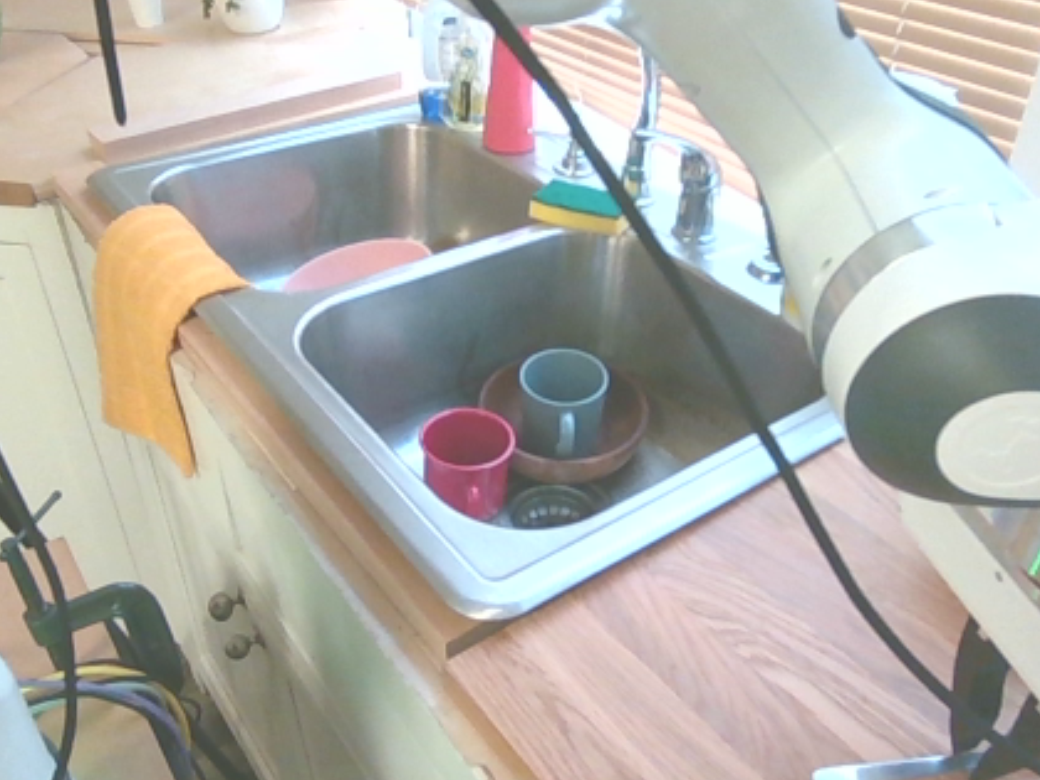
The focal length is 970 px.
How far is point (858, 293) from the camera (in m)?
0.319
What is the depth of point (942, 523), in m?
0.472
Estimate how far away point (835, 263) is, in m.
0.340
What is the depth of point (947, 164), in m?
0.342
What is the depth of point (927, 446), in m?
0.303
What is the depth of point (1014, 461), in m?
0.301
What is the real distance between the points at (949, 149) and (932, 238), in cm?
6.2
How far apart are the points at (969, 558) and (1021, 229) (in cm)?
21.2
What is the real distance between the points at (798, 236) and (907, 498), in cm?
19.1
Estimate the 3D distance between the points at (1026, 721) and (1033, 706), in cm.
1.1
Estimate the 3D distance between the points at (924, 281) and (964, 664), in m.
0.270
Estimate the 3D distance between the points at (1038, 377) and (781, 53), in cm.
14.5
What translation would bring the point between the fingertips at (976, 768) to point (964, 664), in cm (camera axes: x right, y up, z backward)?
-1.7, 6.0, 2.1
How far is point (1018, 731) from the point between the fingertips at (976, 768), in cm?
6.6
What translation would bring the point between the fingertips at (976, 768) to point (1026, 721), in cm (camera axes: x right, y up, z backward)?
-0.7, 4.5, 6.0
